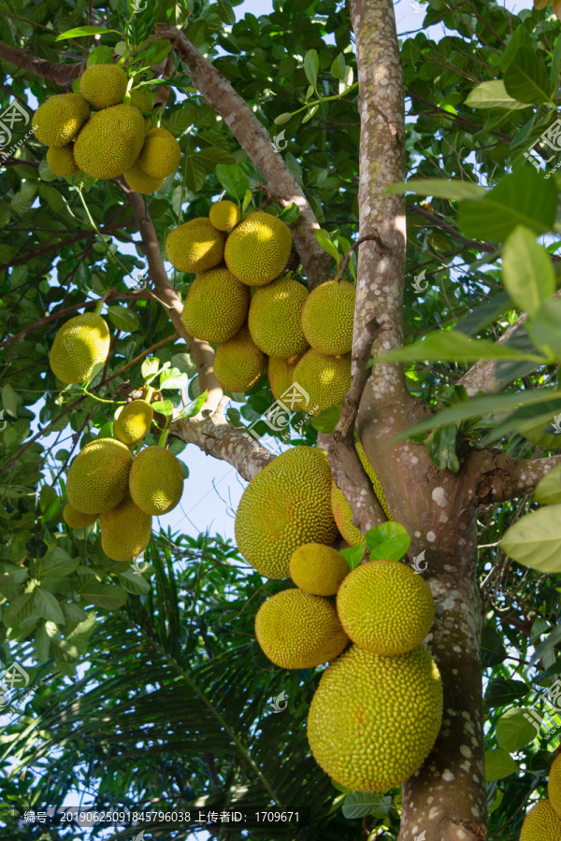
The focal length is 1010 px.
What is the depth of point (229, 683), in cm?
496.0
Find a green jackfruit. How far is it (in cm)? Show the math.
Location: (279, 318)
Opposite edges: (278, 356), (279, 277)
Apparent span = √((279 - 278)² + (356 - 277)²) = 79 px
Actual span ≈ 28.4 cm
Distance = focal length × actual span / apparent span = 1010 × 28.4 / 79 = 363.1 cm
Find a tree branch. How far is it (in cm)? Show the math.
Location: (255, 150)
Opposite edges: (165, 23), (332, 274)
Apparent span = √((332 - 165)² + (274 - 23)²) = 301 px
Actual span ≈ 115.0 cm
Distance = focal length × actual span / apparent span = 1010 × 115.0 / 301 = 385.9 cm
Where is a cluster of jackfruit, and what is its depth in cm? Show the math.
Location: (342, 629)
Opposite edges: (272, 463), (407, 777)
Apparent span = √((407 - 272)² + (777 - 463)²) = 342 px
Actual span ≈ 80.2 cm
Distance = focal length × actual span / apparent span = 1010 × 80.2 / 342 = 236.8 cm
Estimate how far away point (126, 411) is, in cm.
414.0
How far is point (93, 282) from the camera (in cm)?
536.1
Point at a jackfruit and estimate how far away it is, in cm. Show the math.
Location: (376, 717)
Opposite edges: (335, 780), (423, 646)
Apparent span = √((423 - 335)² + (780 - 646)²) = 160 px
Actual span ≈ 36.7 cm
Distance = focal length × actual span / apparent span = 1010 × 36.7 / 160 = 231.7 cm
